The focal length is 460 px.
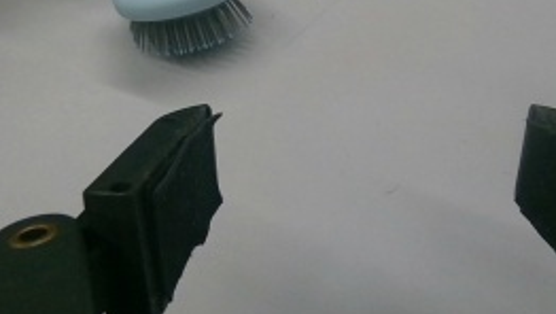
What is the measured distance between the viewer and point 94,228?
7.3cm

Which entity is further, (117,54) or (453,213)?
(117,54)

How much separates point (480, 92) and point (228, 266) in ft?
0.434

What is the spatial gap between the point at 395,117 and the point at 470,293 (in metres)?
0.085

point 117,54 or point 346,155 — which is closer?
point 346,155

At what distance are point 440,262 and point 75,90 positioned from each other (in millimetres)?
206

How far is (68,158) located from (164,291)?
15.3 centimetres

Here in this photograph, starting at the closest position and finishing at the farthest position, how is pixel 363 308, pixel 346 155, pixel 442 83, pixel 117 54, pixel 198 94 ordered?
pixel 363 308 < pixel 346 155 < pixel 442 83 < pixel 198 94 < pixel 117 54

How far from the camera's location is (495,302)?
0.131 m

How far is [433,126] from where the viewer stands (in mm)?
188

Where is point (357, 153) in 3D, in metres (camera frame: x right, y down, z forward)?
(0.032, -0.001, 0.184)

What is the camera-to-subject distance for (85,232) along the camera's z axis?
7.3cm

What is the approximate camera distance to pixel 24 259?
6.6 centimetres

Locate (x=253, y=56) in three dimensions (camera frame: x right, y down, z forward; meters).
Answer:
(-0.013, -0.056, 0.253)

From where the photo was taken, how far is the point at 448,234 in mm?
149

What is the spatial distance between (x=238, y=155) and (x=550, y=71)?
150mm

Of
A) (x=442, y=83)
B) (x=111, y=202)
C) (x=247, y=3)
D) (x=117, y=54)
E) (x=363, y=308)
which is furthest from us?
(x=247, y=3)

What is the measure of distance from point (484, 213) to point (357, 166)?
5.0 centimetres

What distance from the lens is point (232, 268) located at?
0.511 ft

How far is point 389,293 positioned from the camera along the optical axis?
0.139 m

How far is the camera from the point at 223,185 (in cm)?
18.5

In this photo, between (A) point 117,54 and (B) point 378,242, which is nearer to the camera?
(B) point 378,242

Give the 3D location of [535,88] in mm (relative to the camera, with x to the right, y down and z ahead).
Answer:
(116, -31, 195)
